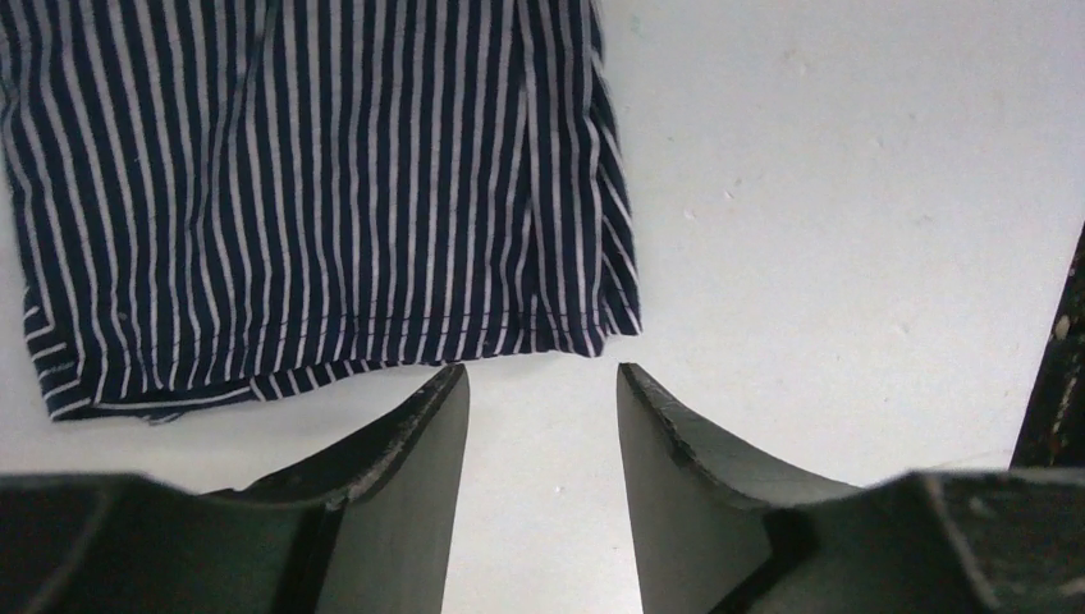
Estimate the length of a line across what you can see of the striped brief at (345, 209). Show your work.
True size ≈ 19.5 cm
Edge pixels: (14, 209), (627, 209)
Size in pixels = 627 - 14 = 613 px
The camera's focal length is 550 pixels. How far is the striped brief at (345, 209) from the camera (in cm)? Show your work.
Depth = focal length · true size / size in pixels = 550 · 19.5 / 613 = 17.5 cm
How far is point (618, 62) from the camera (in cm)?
16.6
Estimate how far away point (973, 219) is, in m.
0.178
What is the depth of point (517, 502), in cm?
22.2
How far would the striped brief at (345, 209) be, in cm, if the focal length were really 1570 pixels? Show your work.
Depth = focal length · true size / size in pixels = 1570 · 19.5 / 613 = 49.9 cm
